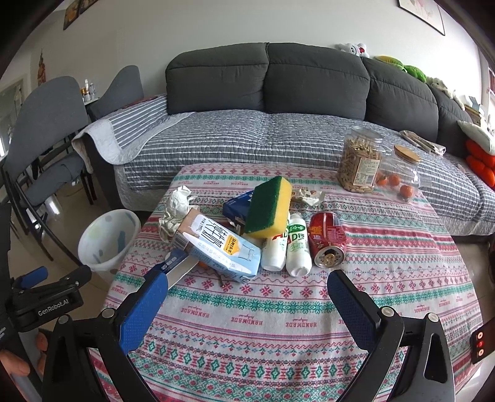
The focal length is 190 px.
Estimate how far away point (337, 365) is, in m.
0.161
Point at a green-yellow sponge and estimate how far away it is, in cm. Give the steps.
Position in the image: (269, 207)
Endpoints: (263, 238), (273, 177)
Size in the image = √((273 − 263)² + (238 − 177)²) = 62 px
Real size ≈ 9.1 cm
Distance = focal length × real size / size in the image = 190 × 9.1 / 62 = 27.9 cm
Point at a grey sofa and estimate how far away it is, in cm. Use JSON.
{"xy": [278, 102], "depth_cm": 83.0}
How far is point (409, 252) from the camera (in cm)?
27.1
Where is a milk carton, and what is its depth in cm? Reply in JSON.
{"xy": [217, 247], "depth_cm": 23.8}
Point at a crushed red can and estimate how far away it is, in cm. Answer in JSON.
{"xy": [328, 241], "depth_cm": 27.1}
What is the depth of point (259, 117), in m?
0.789
